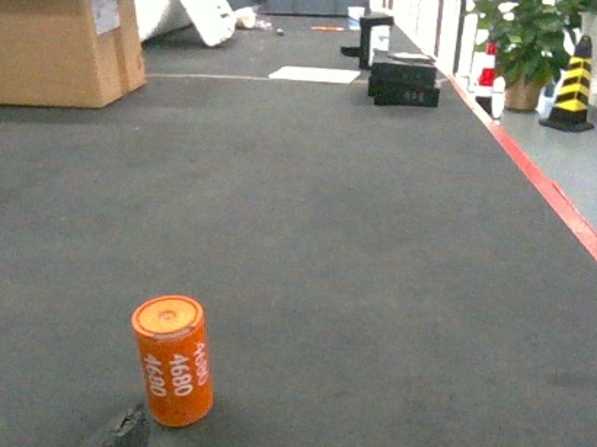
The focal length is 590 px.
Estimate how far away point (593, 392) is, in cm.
45.2
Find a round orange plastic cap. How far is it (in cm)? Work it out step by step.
Pixel: (166, 316)
Edges: (133, 316), (200, 316)
Size in the image = 200 - 133 = 67 px
Real size ≈ 4.3 cm
Depth = focal length * real size / size in the image = 590 * 4.3 / 67 = 37.9 cm
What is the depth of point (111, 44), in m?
1.191
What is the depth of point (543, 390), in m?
0.452
